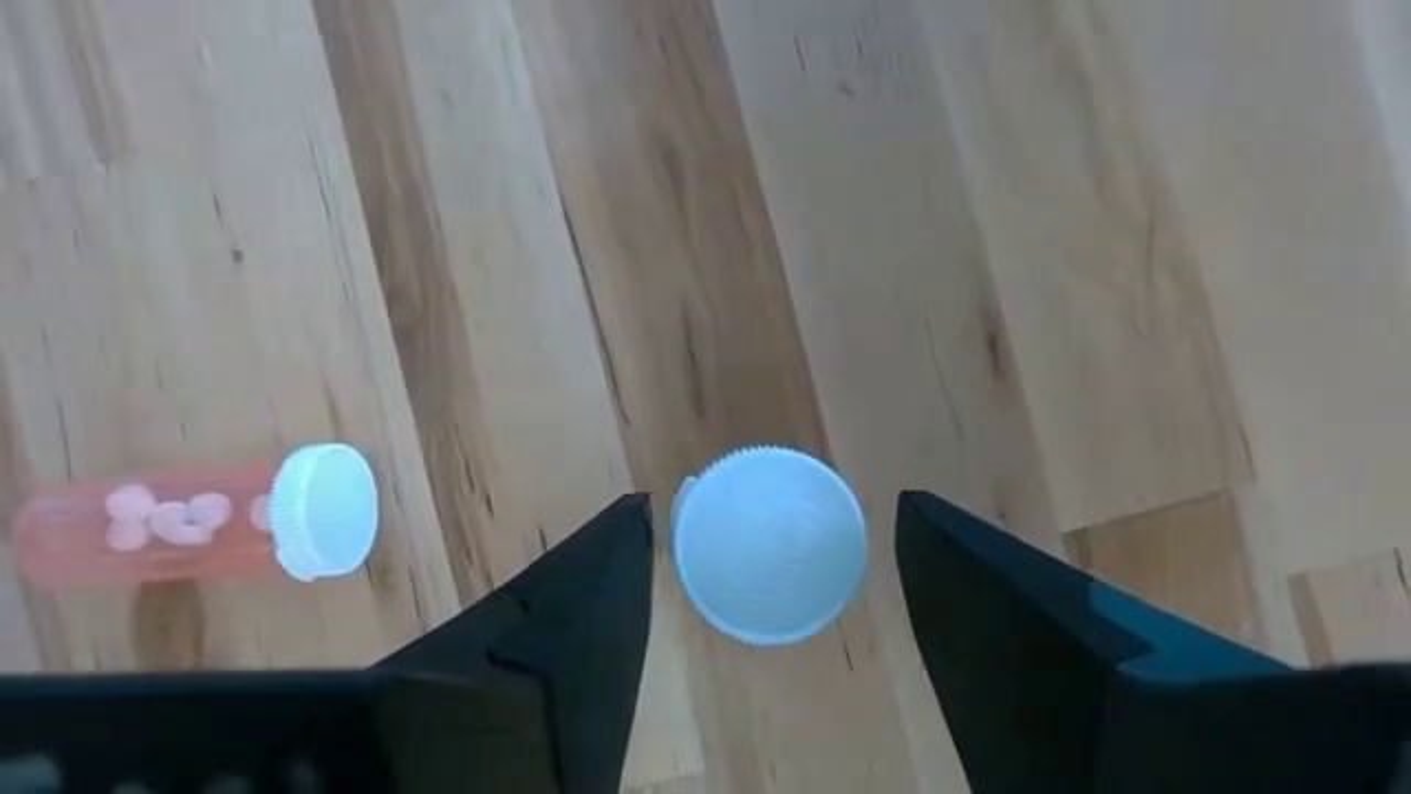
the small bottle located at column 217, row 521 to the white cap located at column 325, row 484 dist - 3.5 centimetres
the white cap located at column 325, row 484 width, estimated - 2.2 centimetres
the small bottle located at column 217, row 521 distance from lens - 15.4 centimetres
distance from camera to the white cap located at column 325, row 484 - 14.1 centimetres
